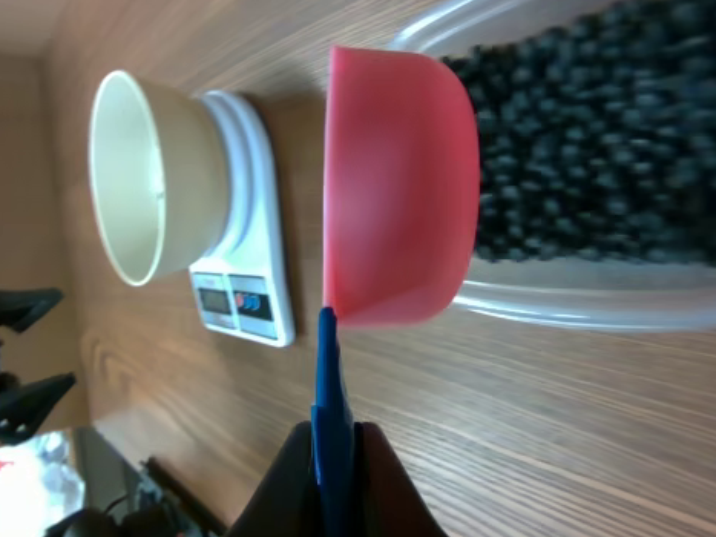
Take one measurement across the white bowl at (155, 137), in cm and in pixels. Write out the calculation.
Actual size ≈ 13.7 cm
Edges: (143, 82), (174, 271)
Apparent size = √((174 - 143)² + (271 - 82)²) = 192 px
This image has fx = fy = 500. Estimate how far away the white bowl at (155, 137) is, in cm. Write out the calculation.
Distance = focal length · actual size / apparent size = 500 · 13.7 / 192 = 35.7 cm
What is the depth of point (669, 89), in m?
0.159
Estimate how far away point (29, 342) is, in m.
1.026
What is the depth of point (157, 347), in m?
0.692
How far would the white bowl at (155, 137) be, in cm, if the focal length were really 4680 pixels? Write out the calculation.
Distance = focal length · actual size / apparent size = 4680 · 13.7 / 192 = 333.9 cm
